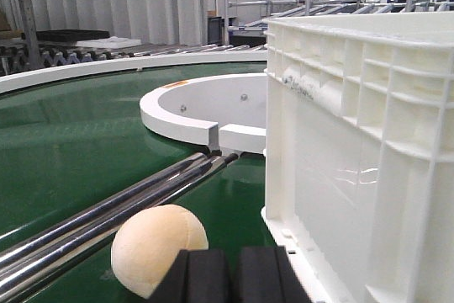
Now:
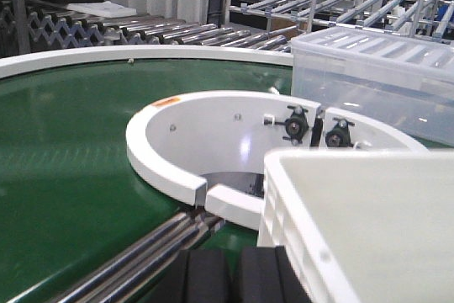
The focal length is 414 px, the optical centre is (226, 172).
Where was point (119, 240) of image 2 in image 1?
[140, 174]
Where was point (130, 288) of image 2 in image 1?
[153, 200]
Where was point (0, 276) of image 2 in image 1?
[31, 202]
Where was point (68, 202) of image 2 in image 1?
[89, 155]
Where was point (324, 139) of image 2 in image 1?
hidden
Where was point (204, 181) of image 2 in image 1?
[216, 123]
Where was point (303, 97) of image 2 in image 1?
hidden
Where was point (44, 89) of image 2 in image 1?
[59, 92]
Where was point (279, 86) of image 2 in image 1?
hidden
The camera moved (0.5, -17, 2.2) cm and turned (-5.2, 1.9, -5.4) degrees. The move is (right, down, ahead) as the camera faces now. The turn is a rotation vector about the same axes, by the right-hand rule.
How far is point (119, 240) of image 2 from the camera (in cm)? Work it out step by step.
In image 1: (140, 174)
Lens distortion: small
With the camera's turn undone = (140, 174) rotated by (5.2, -1.9, 5.4) degrees = (127, 127)
Shift in y = 127 − 240 = -113 px
Pixels from centre = 127 − 172 = -45 px
Depth = (focal length × move down − pixels from centre × move ahead) ÷ shift = (414 × (-17) − (-45) × 2.2) ÷ (-113) = (-7038 − (-99)) ÷ (-113) = -6939 ÷ (-113) = 61.4 cm
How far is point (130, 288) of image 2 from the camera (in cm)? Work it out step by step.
In image 1: (153, 200)
Lens distortion: small
With the camera's turn undone = (153, 200) rotated by (5.2, -1.9, 5.4) degrees = (138, 155)
Shift in y = 155 − 288 = -133 px
Pixels from centre = 155 − 172 = -17 px
Depth = (focal length × move down − pixels from centre × move ahead) ÷ shift = (414 × (-17) − (-17) × 2.2) ÷ (-133) = (-7038 − (-37.4)) ÷ (-133) = -7000.6 ÷ (-133) = 52.6 cm
